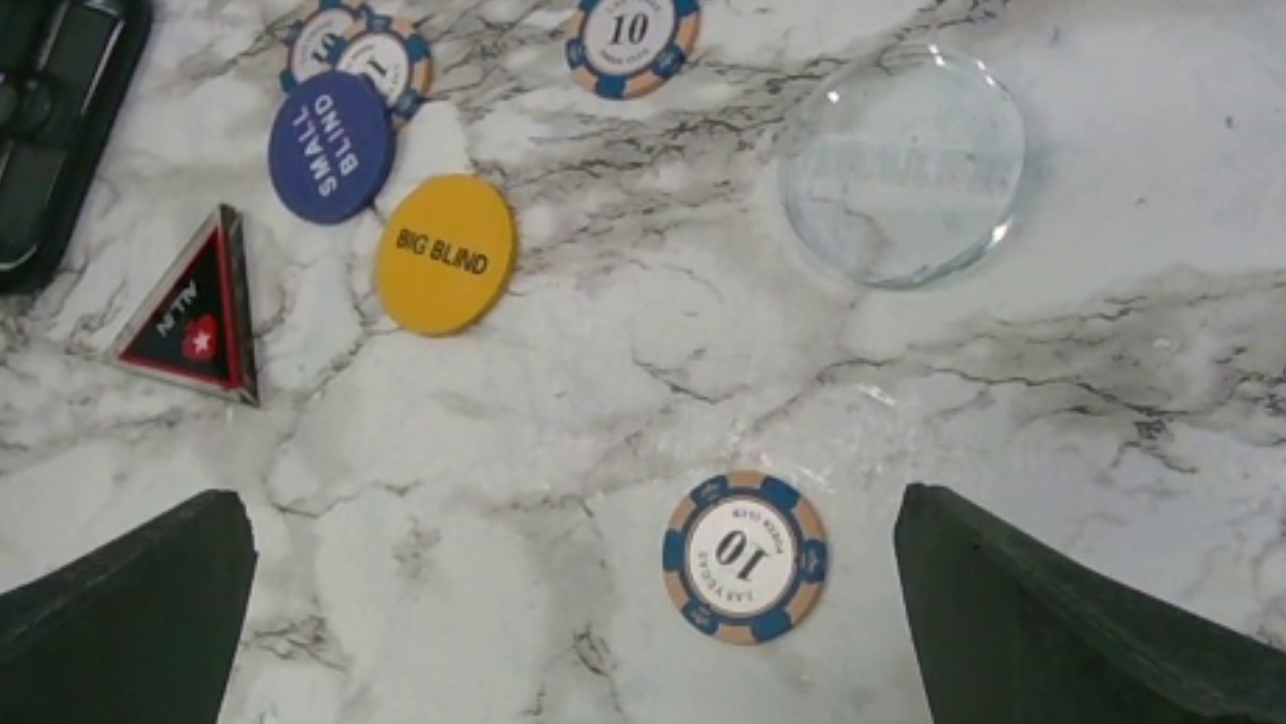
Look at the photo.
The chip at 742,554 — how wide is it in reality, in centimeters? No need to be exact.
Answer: Around 4 centimeters.
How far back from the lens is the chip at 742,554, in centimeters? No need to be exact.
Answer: Around 26 centimeters.
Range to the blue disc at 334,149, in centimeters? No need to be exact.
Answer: Around 34 centimeters.
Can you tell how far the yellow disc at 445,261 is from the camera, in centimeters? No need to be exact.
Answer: Around 31 centimeters.
